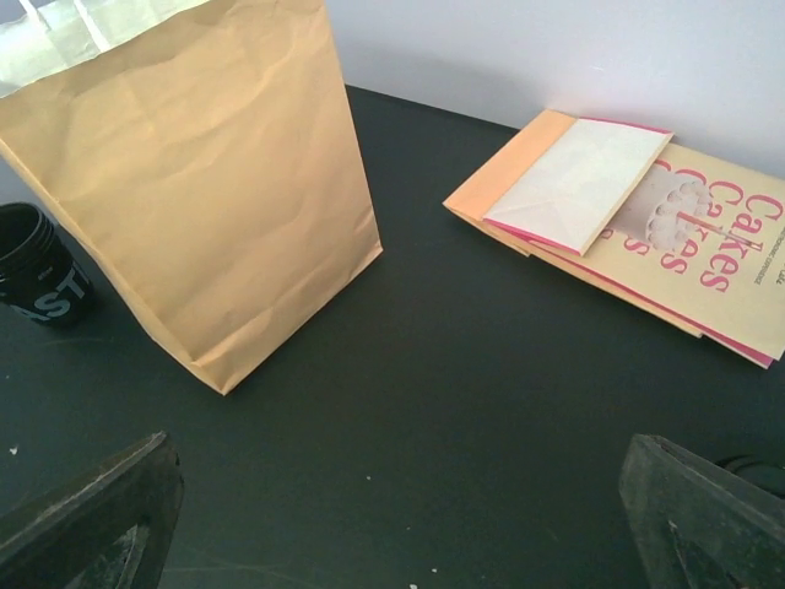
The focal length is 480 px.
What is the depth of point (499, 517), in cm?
33.5
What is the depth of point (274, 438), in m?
0.394
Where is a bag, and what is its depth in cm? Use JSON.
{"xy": [209, 185], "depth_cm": 30.8}
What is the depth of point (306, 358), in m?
0.437
